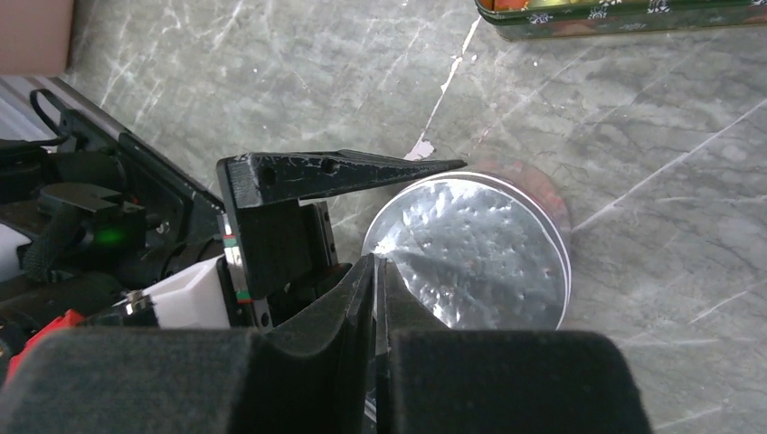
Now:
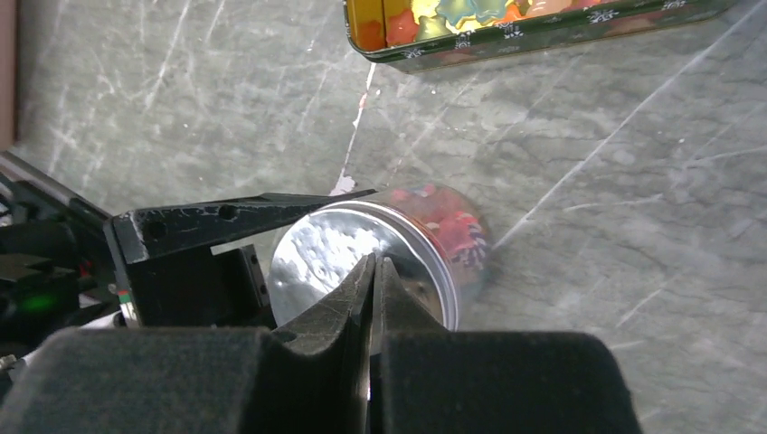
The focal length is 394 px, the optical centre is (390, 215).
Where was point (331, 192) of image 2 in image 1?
[406, 155]
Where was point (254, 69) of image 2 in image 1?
[339, 18]
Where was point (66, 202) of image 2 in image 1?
[116, 136]
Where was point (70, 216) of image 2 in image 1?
[119, 151]
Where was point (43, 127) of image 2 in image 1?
[99, 57]
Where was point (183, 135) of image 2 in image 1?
[251, 80]
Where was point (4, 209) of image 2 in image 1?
[54, 136]
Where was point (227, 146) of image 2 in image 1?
[298, 97]
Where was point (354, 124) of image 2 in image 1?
[442, 88]
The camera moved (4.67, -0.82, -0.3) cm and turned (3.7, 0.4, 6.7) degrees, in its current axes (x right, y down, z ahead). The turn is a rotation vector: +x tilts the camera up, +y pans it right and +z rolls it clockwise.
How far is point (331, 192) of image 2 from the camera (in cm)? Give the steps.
Same point in image 1: (406, 155)
Lens distortion: small
With the camera's turn undone = (406, 155) rotated by (-3.7, -0.4, -6.7) degrees = (398, 179)
Parallax in x = 398 − 331 = 67 px
Pixels from centre = 398 − 390 = 8 px
Depth = (focal length × move right − pixels from centre × move ahead) ÷ parallax = (394 × 4.67 − 8 × (-0.3)) ÷ 67 = (1839.98 − (-2.4)) ÷ 67 = 1842.38 ÷ 67 = 27.5 cm
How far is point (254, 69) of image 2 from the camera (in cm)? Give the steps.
Same point in image 1: (339, 18)
Lens distortion: small
With the camera's turn undone = (339, 18) rotated by (-3.7, -0.4, -6.7) degrees = (317, 56)
Parallax in x = 317 − 254 = 63 px
Pixels from centre = 317 − 390 = -73 px
Depth = (focal length × move right − pixels from centre × move ahead) ÷ parallax = (394 × 4.67 − (-73) × (-0.3)) ÷ 63 = (1839.98 − 21.9) ÷ 63 = 1818.08 ÷ 63 = 28.9 cm
